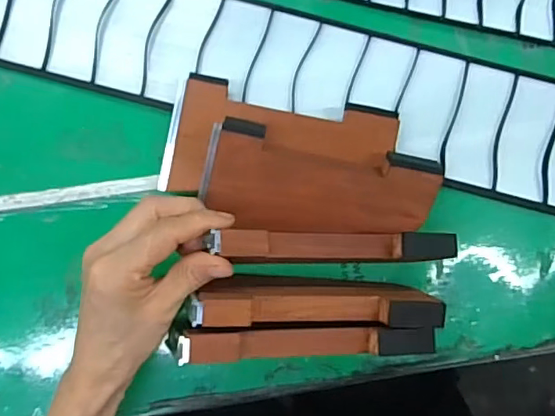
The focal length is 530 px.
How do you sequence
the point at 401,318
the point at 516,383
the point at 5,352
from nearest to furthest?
the point at 401,318
the point at 5,352
the point at 516,383

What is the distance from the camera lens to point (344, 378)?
0.369 metres

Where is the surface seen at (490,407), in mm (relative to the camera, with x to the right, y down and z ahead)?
(403, 376, 1046)

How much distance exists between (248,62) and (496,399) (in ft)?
3.053

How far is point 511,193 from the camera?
15.07 inches

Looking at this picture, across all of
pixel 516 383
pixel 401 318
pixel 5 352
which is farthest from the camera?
pixel 516 383

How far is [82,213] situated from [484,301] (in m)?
0.289

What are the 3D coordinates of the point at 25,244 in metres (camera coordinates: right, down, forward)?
(-0.176, 0.024, 0.364)

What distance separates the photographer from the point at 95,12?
1.240ft

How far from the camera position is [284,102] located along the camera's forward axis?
0.379 metres

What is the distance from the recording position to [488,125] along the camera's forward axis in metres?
0.386

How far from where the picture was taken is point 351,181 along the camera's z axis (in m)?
0.351

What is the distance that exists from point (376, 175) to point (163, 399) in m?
0.206

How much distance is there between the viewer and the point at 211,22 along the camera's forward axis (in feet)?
1.247

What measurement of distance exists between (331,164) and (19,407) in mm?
261

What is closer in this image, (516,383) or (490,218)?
(490,218)

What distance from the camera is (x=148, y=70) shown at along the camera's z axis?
1.230 ft

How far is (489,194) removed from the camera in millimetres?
383

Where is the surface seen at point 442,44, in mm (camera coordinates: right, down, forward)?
(122, -122, 390)

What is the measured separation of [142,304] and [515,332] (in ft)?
0.845

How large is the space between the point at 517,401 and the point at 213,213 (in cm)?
97.7

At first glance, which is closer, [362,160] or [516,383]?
[362,160]
